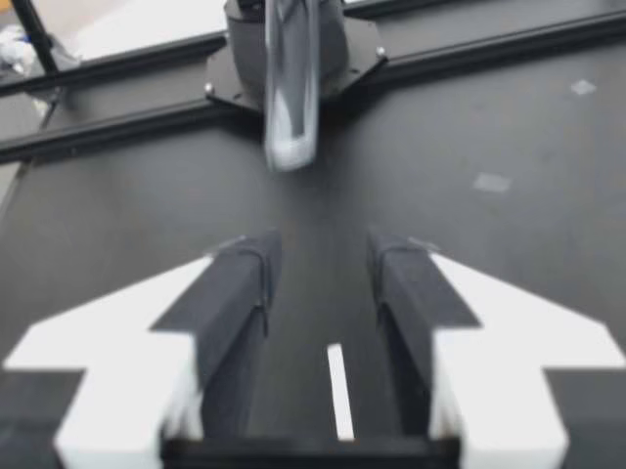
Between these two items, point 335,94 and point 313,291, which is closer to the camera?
point 313,291

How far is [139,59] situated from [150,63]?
0.015m

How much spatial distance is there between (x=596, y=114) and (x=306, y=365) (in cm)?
36.9

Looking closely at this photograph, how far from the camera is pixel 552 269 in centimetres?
44.4

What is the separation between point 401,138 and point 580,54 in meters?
0.230

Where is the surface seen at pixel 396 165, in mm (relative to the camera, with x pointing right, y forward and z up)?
(79, 572, 71)

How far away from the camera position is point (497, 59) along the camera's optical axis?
0.686m

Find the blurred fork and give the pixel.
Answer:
(290, 88)

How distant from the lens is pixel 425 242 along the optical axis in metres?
0.489

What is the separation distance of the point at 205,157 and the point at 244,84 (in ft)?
0.335

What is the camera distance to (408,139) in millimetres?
601

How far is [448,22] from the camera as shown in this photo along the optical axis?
77.6 cm

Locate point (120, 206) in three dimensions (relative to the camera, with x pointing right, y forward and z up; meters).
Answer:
(-0.184, 0.605, 0.036)

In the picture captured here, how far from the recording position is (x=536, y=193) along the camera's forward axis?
19.99 inches

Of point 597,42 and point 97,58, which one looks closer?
point 597,42

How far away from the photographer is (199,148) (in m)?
0.661

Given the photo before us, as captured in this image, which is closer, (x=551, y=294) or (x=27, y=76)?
(x=551, y=294)

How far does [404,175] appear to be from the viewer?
0.560 meters

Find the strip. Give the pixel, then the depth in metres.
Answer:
(339, 392), 0.399 metres
